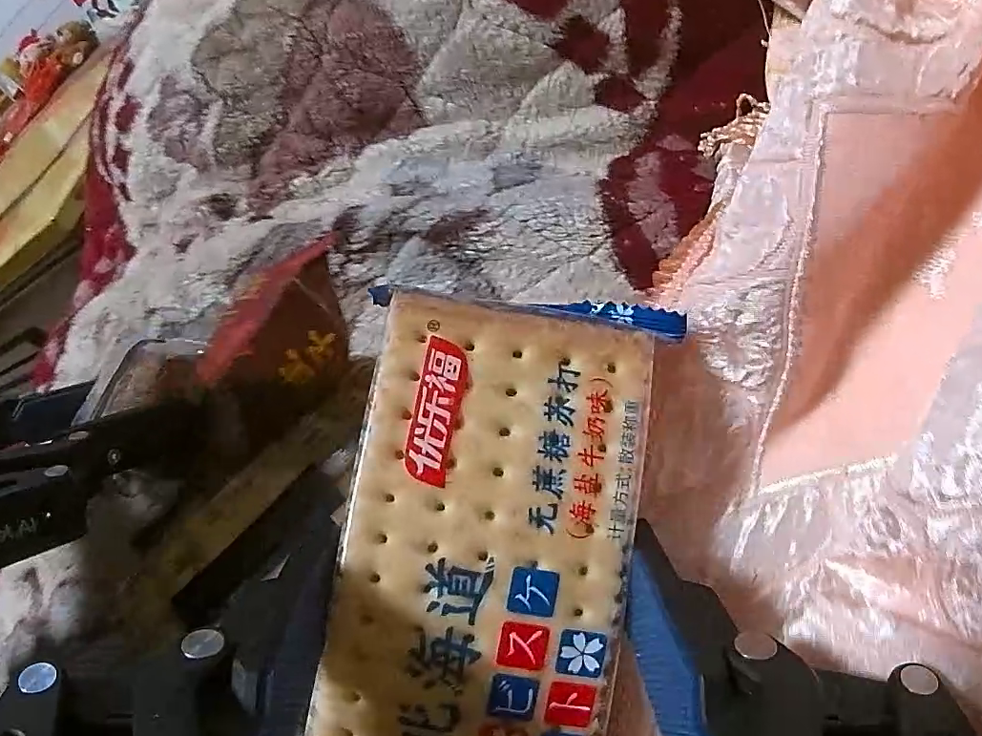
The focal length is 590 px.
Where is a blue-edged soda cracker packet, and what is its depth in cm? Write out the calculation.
Location: (484, 560)
Edges: (341, 543), (625, 598)
Size in the image = √((625 − 341)² + (598 − 543)²) = 289 px
Real size ≈ 5.3 cm
Distance = focal length × real size / size in the image = 590 × 5.3 / 289 = 10.8 cm
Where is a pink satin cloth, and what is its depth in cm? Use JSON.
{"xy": [961, 247], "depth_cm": 9.6}
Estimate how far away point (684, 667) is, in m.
0.073
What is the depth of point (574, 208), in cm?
19.2
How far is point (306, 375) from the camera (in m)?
0.152
